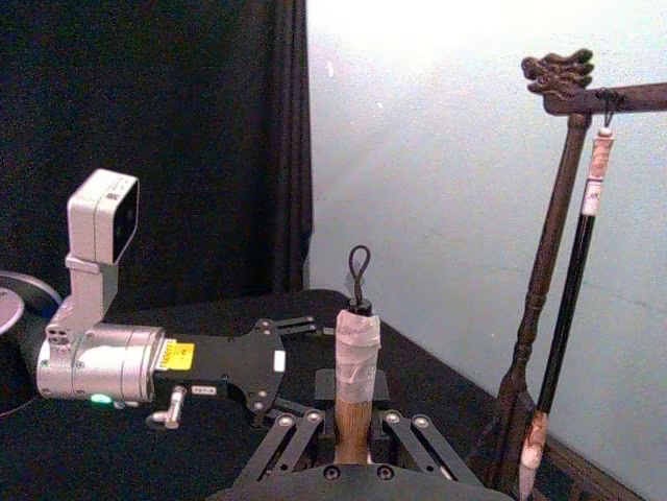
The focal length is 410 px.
Comparing the surface at (597, 305) with the surface at (137, 295), the object at greater depth is the surface at (137, 295).
The range from the camera to the surface at (328, 333) is 36.5cm.
The surface at (628, 279) and the surface at (597, 305) are 4.0cm apart.
Along the camera's viewing axis, the surface at (117, 469) is 38.0cm out.
Looking through the camera, the surface at (598, 86) is about 38.6cm away.
The surface at (328, 333) and the surface at (97, 468) sit about 25.3cm from each other.
